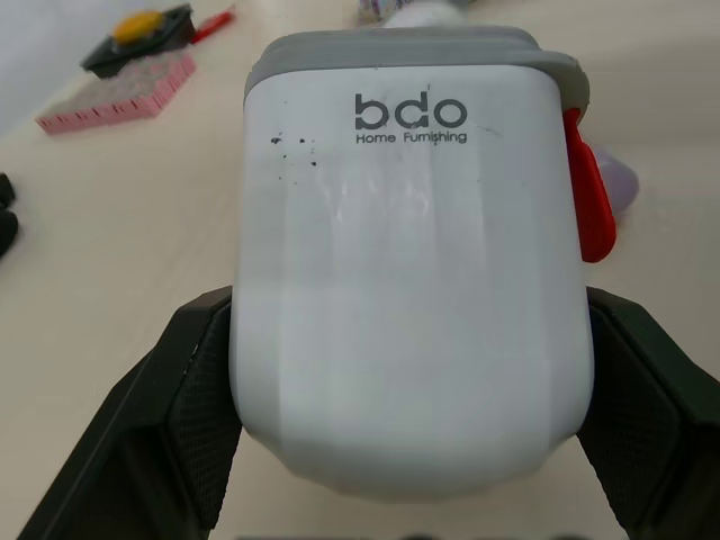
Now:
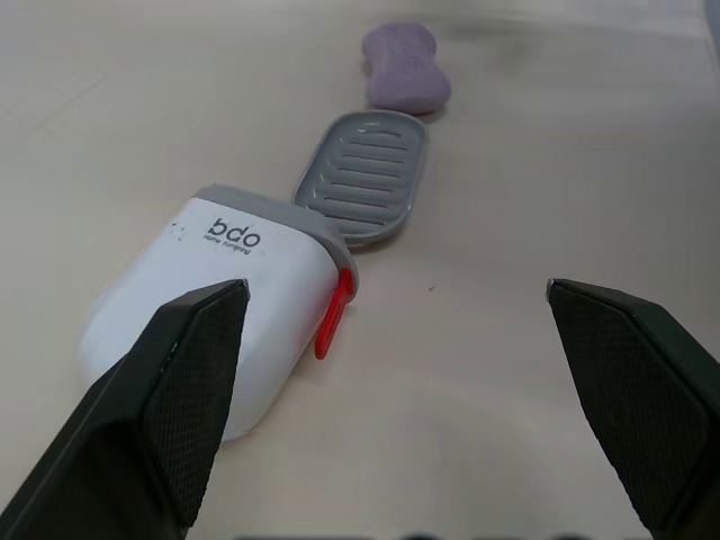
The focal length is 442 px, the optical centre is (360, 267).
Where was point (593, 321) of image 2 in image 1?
on the gripper
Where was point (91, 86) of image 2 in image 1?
[172, 260]
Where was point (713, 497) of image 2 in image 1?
on the gripper
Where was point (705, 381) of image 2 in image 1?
on the gripper
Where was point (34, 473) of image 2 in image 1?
on the gripper
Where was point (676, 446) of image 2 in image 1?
on the gripper
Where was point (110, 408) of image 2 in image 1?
on the gripper
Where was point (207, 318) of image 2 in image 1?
on the gripper
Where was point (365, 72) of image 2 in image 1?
hidden
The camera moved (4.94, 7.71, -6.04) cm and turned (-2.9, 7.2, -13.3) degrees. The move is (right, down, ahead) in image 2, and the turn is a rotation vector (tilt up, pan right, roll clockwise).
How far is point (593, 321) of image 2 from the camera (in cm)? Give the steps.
In image 1: it moves with the camera, so can't triangulate
Depth by eye ≈ 8.4 cm
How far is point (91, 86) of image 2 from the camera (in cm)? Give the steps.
In image 1: (172, 260)
Lens distortion: small
Without the rotation = (172, 260) rotated by (2.9, -7.2, 13.3) degrees = (112, 184)
Disparity in y = 184 - 86 = 98 px
Pixels from centre = 184 - 267 = -83 px
Depth = (focal length × move down - pixels from centre × move ahead) / disparity = (442 × 7.71 - (-83) × (-6.04)) / 98 = (3407.82 - 501.32) / 98 = 2906.5 / 98 = 29.7 cm
